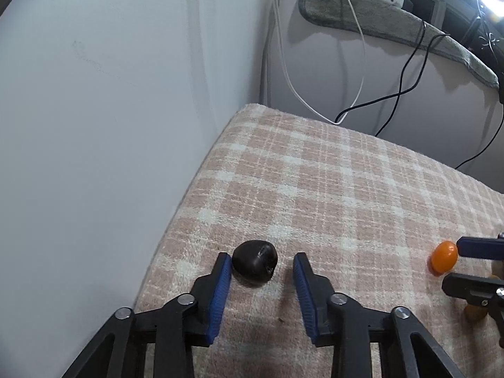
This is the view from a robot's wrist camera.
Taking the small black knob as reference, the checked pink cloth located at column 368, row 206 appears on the right side in the photo.
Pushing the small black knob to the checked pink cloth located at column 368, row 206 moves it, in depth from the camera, farther
